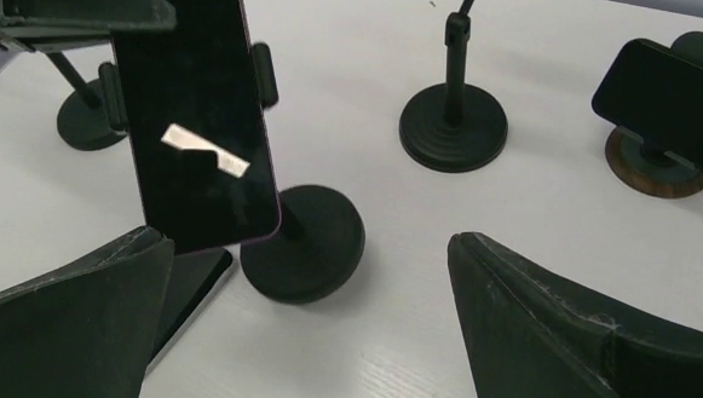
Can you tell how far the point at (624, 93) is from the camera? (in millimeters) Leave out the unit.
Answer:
466
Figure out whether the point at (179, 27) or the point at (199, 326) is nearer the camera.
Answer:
point at (179, 27)
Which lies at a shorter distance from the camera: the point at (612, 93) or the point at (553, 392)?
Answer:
point at (553, 392)
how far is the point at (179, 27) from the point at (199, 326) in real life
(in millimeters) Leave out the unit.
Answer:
307
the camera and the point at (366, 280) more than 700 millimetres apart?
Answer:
No.
